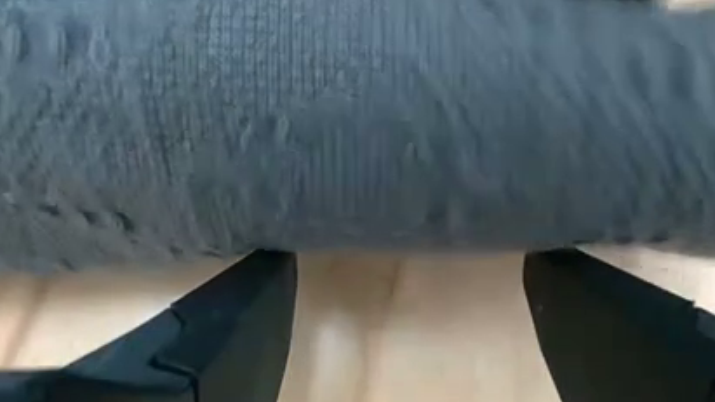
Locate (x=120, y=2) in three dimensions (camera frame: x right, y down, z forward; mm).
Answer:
(-34, -29, 80)

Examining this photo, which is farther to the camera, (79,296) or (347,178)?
(79,296)

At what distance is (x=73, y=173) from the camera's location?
0.085 metres

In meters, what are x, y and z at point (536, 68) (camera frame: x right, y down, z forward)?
(0.025, -0.019, 0.078)

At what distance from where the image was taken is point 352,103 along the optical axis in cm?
8.1

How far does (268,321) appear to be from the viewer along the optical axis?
85 millimetres

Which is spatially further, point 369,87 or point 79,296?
point 79,296

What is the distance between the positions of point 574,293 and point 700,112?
1.25 inches

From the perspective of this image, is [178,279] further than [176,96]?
Yes

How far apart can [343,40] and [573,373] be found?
62 millimetres

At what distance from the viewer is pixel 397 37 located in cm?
8.1

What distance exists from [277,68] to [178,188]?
0.080ft

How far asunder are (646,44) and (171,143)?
6.9 cm

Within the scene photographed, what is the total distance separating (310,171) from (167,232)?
25 millimetres

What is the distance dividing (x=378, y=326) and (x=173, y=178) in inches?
2.59

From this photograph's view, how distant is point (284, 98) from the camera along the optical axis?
81mm

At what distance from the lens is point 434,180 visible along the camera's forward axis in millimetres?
85

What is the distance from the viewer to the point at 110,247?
9.3cm

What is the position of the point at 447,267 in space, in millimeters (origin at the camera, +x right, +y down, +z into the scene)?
(22, 16, 137)

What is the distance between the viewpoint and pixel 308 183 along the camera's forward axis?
0.086m

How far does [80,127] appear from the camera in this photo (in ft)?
0.270

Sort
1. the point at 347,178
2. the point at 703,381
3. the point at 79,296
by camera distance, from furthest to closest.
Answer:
the point at 79,296, the point at 347,178, the point at 703,381

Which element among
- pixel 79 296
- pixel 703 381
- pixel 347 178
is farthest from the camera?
pixel 79 296
